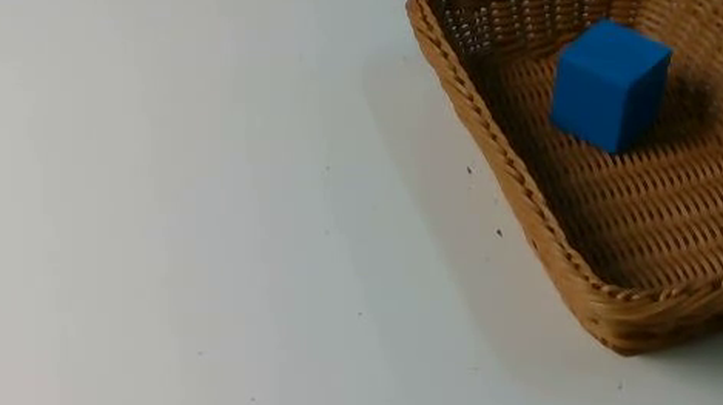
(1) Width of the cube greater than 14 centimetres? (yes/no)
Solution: No
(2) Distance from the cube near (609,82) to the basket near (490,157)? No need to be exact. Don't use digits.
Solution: Nine centimetres
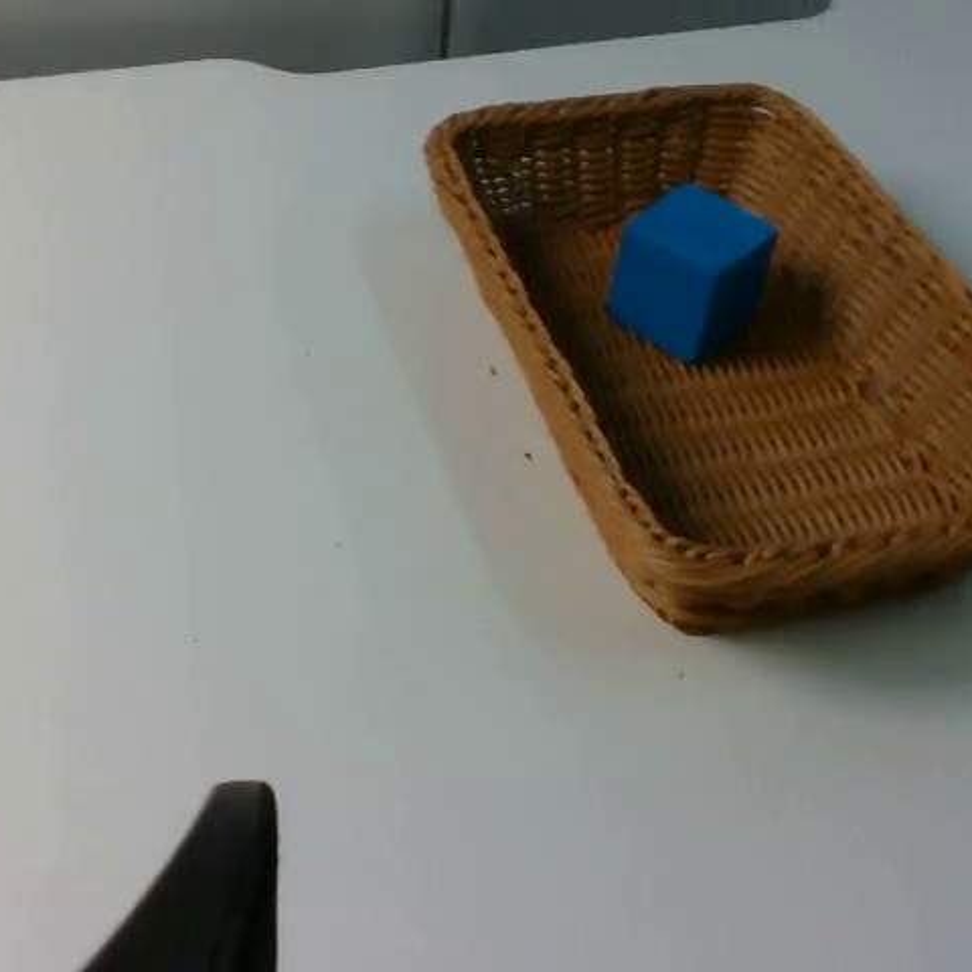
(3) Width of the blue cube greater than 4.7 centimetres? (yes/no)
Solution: Yes
